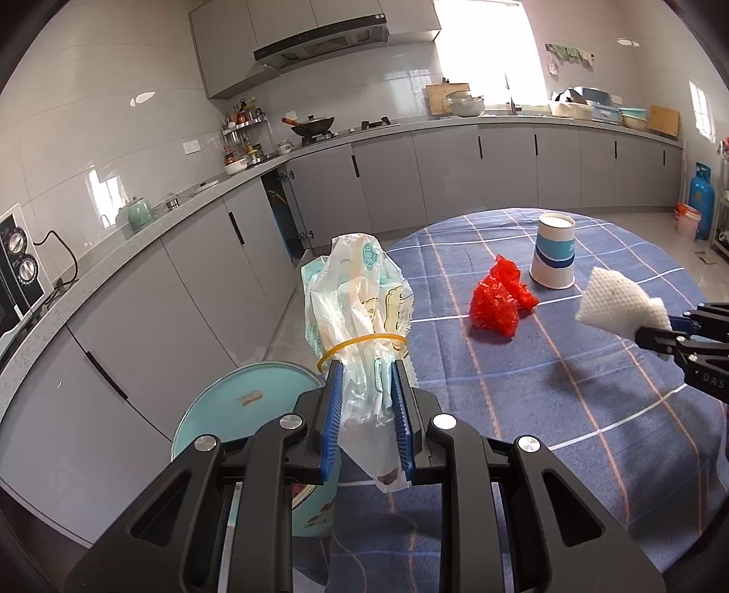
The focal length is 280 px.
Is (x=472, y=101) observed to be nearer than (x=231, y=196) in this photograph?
No

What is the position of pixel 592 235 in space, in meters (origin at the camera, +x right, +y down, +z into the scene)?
(0.433, -0.122, 0.392)

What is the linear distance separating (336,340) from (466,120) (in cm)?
184.5

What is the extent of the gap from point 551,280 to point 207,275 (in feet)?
3.168

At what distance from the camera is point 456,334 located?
301 millimetres

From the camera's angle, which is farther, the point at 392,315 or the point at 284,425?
the point at 392,315

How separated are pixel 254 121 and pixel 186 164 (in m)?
0.749

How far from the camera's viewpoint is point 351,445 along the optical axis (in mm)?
114

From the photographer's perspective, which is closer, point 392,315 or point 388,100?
point 392,315

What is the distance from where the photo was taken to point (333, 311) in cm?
14.7

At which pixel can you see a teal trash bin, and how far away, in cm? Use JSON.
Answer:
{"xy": [237, 411], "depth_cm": 36.3}

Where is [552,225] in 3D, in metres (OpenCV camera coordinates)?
(0.237, -0.094, 0.288)

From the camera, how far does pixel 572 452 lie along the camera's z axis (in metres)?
0.151

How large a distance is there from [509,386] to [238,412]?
0.360 meters

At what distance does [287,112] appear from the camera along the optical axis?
190.5 cm

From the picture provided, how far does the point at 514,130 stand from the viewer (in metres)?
1.413

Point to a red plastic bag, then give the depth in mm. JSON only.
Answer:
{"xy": [499, 297], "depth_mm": 265}

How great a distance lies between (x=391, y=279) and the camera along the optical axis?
167 mm

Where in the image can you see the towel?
[620, 306]

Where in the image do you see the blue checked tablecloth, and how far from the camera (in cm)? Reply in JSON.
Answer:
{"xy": [570, 388], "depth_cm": 20.3}

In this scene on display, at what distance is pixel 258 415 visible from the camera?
38.2 cm
